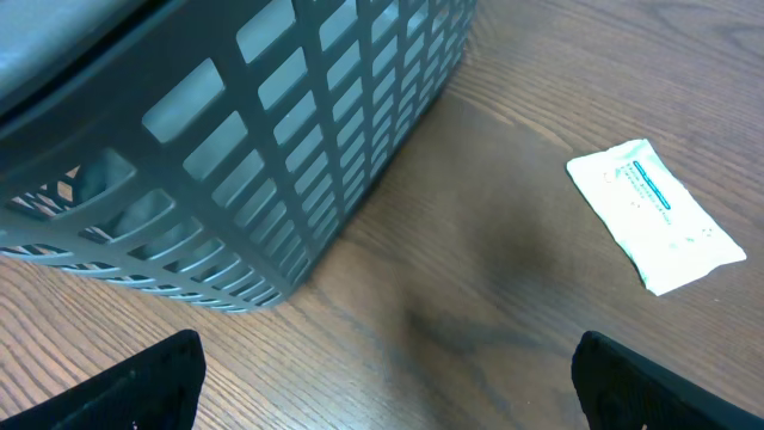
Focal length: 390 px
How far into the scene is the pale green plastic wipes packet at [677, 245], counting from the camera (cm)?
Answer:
31.2 centimetres.
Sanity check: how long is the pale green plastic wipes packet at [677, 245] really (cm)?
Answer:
12.9 centimetres.
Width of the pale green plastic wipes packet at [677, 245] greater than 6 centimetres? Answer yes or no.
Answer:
Yes.
